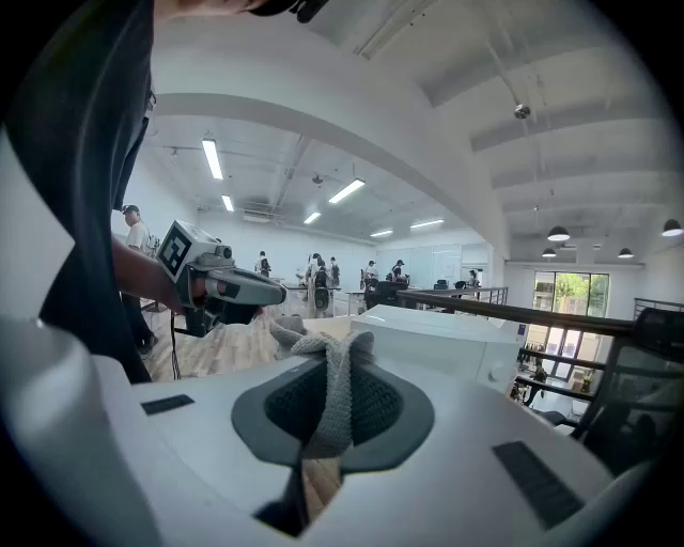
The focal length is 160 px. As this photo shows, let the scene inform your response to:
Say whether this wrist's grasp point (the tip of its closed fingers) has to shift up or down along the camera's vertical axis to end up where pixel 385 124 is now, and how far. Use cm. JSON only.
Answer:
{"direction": "up", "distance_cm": 136.4}

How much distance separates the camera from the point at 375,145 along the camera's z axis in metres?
1.089

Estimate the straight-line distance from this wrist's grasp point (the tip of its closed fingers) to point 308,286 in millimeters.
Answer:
3139

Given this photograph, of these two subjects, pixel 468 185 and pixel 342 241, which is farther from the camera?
pixel 342 241

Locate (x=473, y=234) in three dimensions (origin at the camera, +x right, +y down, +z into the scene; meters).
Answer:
(4.121, -1.176, 4.210)

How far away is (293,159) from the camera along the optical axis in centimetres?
287.6

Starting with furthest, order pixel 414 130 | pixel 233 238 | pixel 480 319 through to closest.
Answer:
pixel 233 238 → pixel 414 130 → pixel 480 319

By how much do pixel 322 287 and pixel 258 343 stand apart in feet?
4.820

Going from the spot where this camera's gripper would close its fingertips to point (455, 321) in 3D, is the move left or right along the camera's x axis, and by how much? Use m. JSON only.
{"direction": "right", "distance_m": 0.397}

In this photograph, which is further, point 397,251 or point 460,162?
point 397,251

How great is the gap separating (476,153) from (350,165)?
8.790ft

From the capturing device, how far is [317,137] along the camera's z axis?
102.2 cm

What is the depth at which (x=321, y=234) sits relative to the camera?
5851 mm

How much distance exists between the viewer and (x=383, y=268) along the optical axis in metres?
6.495

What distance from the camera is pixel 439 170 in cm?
156.2

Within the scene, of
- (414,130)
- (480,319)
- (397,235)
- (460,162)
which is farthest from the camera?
(397,235)

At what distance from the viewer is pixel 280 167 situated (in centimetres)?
318.0

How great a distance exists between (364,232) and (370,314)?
5.632m

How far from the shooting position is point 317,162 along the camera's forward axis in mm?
3246

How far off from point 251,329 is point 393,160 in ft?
10.464

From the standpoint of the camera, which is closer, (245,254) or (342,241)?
(245,254)

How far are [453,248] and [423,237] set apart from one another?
112.3 centimetres

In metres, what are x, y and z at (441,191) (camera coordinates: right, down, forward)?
(1.166, -0.941, 1.617)

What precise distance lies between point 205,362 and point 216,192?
4801mm

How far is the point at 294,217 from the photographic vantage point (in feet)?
17.746

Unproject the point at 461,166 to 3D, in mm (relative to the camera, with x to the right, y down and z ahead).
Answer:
(1908, -1703, 1989)

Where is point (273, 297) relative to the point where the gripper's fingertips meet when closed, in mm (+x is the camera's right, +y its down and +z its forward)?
(-82, -20, 92)
